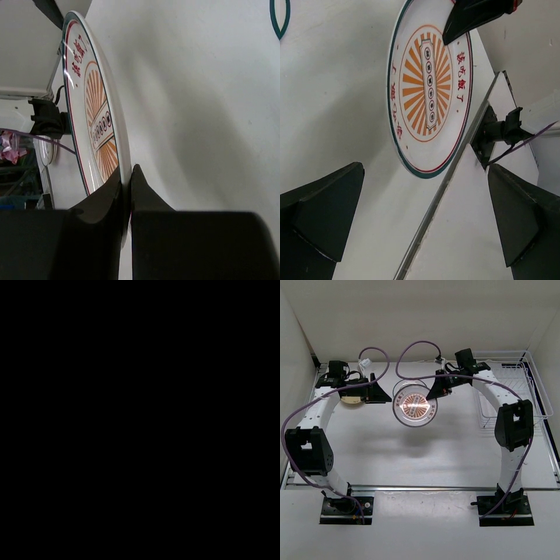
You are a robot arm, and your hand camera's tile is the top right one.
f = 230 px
Along the tool axis, the sunburst plate at pixel (428, 88) sits beyond the tool tip by 0.103 metres.
